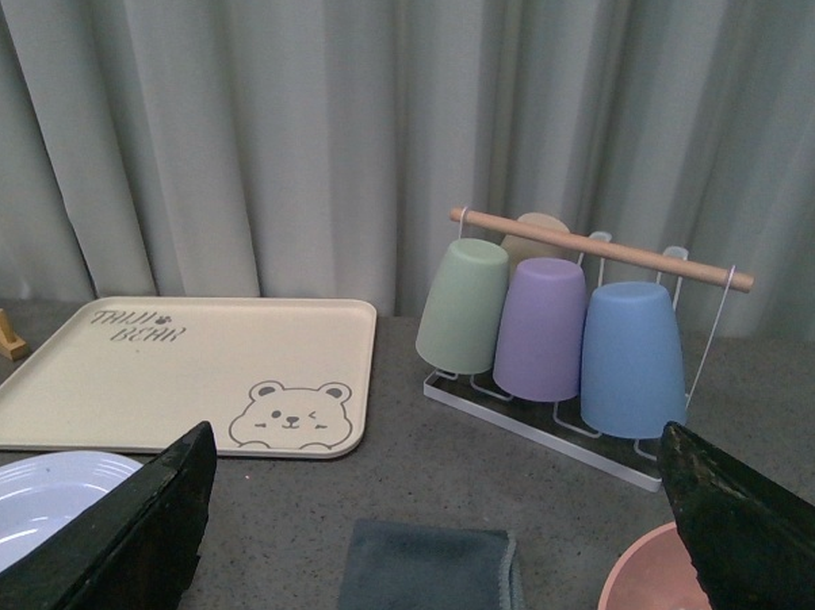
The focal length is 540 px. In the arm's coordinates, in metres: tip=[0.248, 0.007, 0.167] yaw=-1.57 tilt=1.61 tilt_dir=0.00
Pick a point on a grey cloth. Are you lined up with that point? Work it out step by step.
Grey cloth: at (428, 579)
Spot straight below the gripper: below the picture
Error right in the picture ≈ 0.016 m
Error up in the picture ≈ 0.160 m
Picture right, in the arm's axes = (cos(yaw), sin(yaw)) = (cos(-1.57), sin(-1.57)) = (0.001, -1.000)
Picture up, in the arm's axes = (-sin(yaw), cos(yaw)) = (1.000, 0.001)
Move = error right · picture right + error up · picture up = 0.016 · (0.001, -1.000) + 0.160 · (1.000, 0.001) = (0.160, -0.016) m
Target = tip + move = (0.248, 0.007) + (0.160, -0.016) = (0.408, -0.009) m
Length of the move = √(0.160² + (-0.016)²) = 0.161 m
Lined up (within 0.02 m)? 0.161 ≥ 0.02, so no
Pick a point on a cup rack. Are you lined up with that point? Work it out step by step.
Cup rack: at (554, 426)
Spot straight below the gripper: below the picture
Error right in the picture ≈ 0.141 m
Error up in the picture ≈ 0.310 m
Picture right, in the arm's axes = (cos(yaw), sin(yaw)) = (cos(-1.57), sin(-1.57)) = (0.001, -1.000)
Picture up, in the arm's axes = (-sin(yaw), cos(yaw)) = (1.000, 0.001)
Move = error right · picture right + error up · picture up = 0.141 · (0.001, -1.000) + 0.310 · (1.000, 0.001) = (0.310, -0.141) m
Target = tip + move = (0.248, 0.007) + (0.310, -0.141) = (0.558, -0.134) m
Length of the move = √(0.310² + (-0.141)²) = 0.341 m
Lined up (within 0.02 m)? 0.341 ≥ 0.02, so no
